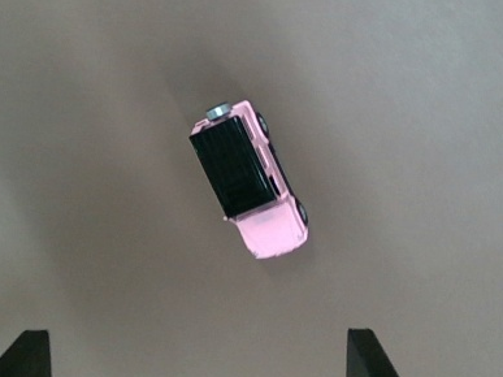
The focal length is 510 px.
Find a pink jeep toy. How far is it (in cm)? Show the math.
Location: (232, 143)
Edges: (217, 107), (282, 253)
Apparent span = sqrt((282 - 217)^2 + (253 - 107)^2) = 160 px
True span ≈ 12.5 cm
Depth = focal length * true span / apparent span = 510 * 12.5 / 160 = 39.8 cm
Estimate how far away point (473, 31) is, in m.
0.372
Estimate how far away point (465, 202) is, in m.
0.396
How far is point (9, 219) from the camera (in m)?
0.482
